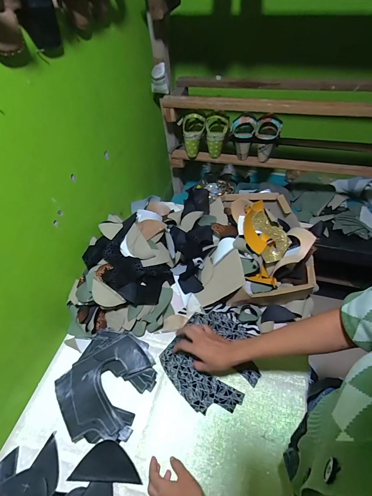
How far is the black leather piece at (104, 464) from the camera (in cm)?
52.1
